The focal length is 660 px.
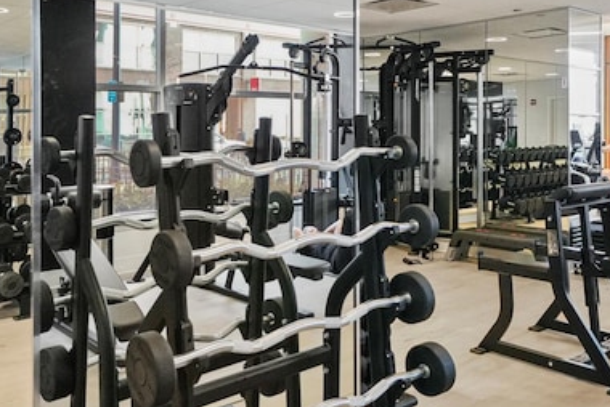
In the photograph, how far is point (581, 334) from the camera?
338 centimetres

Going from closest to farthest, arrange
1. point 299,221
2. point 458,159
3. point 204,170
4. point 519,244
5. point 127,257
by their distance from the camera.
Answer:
point 127,257 → point 204,170 → point 299,221 → point 519,244 → point 458,159

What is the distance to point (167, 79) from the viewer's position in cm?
252

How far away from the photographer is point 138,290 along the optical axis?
1982mm

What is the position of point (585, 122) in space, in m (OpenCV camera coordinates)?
(3.29, -0.95, 7.85)

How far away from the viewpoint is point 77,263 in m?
1.74

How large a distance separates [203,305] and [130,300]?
70 centimetres

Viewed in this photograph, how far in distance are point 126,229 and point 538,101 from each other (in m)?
6.59

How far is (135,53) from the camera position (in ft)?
7.15

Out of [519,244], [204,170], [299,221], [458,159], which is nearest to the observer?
[204,170]

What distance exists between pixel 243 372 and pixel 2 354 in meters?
0.71

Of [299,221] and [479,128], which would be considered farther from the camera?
[479,128]

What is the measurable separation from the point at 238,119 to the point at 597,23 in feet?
19.6

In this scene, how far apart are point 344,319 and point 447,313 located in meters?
2.86

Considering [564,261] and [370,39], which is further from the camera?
[370,39]

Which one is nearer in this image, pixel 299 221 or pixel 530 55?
pixel 299 221

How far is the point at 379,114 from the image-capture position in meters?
7.19

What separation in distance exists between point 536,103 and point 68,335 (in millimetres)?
6942

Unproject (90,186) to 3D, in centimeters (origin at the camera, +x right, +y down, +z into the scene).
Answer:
(-55, -4, 168)

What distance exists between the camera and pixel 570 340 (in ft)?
13.2

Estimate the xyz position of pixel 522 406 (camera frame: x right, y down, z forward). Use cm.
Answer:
(101, 95, 305)

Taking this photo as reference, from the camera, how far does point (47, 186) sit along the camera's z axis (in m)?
1.67

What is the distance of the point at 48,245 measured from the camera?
171 centimetres
